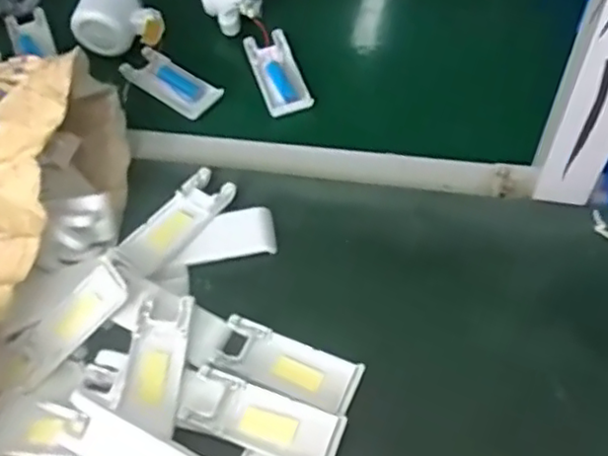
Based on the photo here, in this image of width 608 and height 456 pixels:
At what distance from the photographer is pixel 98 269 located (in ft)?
1.590

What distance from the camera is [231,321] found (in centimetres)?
47.5

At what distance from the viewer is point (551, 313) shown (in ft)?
1.568

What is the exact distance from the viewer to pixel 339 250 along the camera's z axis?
51.5cm

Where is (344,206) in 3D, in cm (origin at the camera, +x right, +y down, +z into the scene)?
(3.4, -1.7, 53.1)

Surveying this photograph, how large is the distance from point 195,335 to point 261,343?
0.154ft

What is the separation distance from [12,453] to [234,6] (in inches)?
17.55

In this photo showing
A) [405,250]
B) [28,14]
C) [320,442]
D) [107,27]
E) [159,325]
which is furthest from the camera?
[28,14]

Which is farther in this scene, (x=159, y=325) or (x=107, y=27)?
(x=107, y=27)

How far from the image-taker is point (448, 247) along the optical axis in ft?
1.693

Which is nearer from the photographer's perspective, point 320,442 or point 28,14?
point 320,442

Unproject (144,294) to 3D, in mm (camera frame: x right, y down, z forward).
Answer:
(-116, 48, 473)

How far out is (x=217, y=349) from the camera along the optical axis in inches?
18.35

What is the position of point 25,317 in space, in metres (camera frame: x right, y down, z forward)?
(-0.210, 0.067, 0.493)

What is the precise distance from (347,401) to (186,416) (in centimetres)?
10.7

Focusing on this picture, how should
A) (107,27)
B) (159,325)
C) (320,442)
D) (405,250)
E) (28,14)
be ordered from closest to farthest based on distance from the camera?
1. (320,442)
2. (159,325)
3. (405,250)
4. (107,27)
5. (28,14)

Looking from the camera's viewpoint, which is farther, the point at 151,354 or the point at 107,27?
the point at 107,27

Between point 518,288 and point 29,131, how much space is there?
383 mm

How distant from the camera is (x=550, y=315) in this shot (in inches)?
18.79

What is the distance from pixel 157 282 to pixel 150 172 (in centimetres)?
10.2

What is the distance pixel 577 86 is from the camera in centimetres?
40.2

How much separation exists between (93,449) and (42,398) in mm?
66

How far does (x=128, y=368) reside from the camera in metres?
0.450
